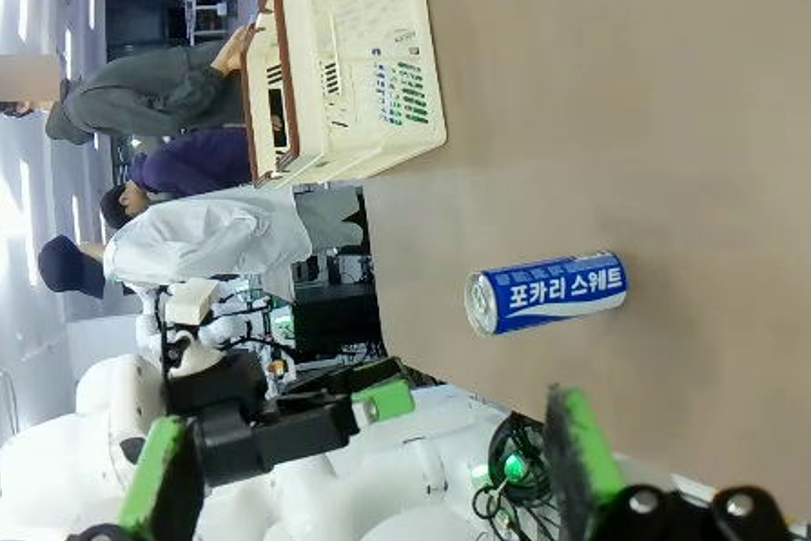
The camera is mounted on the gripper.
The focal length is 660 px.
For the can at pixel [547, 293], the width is 4.8 centimeters.
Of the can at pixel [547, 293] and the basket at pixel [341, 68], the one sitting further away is the basket.
